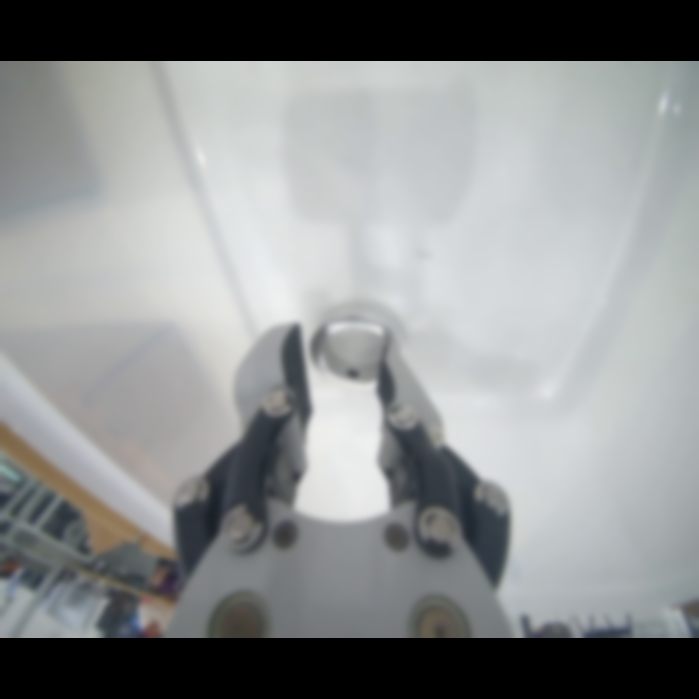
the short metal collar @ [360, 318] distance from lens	13 centimeters
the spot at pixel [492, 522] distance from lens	6 centimeters
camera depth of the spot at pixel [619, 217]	9 centimeters
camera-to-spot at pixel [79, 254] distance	14 centimeters
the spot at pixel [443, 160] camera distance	9 centimeters
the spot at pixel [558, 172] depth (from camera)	9 centimeters
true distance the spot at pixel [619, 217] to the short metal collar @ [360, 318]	11 centimeters
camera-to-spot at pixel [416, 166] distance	9 centimeters
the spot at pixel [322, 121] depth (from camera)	9 centimeters
